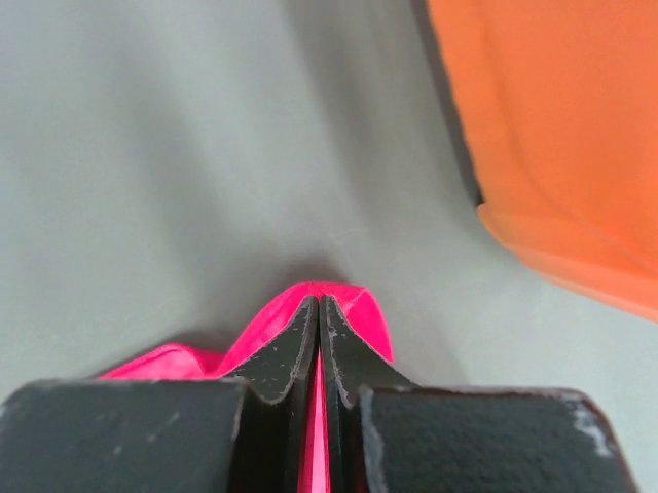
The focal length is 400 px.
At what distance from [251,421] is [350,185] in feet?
0.53

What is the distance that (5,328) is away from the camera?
16.7cm

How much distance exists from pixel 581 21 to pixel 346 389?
106 mm

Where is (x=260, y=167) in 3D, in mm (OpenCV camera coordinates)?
(-31, -37, 180)

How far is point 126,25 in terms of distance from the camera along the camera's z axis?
0.16 metres

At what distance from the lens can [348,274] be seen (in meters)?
0.20

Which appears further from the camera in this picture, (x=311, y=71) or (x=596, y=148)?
(x=311, y=71)

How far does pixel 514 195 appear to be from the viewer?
14.9 cm

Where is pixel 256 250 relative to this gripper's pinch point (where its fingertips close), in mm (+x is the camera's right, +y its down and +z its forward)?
(-29, -20, 35)

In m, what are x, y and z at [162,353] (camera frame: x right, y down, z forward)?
(-0.073, 0.046, 0.177)

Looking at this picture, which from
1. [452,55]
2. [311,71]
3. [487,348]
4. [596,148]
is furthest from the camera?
[487,348]

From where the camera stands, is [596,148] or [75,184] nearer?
[596,148]

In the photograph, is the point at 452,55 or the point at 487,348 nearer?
the point at 452,55

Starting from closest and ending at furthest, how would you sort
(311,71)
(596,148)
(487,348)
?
(596,148)
(311,71)
(487,348)

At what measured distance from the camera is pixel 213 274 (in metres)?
0.18

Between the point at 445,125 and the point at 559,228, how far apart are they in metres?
0.08

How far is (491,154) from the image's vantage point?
0.15m

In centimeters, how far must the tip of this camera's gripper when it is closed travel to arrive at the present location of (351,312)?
3.6

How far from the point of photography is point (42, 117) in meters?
0.16

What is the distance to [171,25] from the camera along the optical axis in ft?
0.54

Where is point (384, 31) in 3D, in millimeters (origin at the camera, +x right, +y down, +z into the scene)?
(25, -101, 184)

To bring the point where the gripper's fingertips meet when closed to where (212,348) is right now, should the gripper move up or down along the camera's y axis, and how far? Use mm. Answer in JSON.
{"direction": "down", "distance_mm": 26}

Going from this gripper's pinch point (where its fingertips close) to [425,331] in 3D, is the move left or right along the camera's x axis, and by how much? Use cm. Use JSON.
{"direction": "right", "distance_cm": 5.3}

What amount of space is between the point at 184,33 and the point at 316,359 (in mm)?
149

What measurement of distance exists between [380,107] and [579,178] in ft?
0.31

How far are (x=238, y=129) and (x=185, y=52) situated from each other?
3.8 cm

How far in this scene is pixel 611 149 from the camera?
106mm
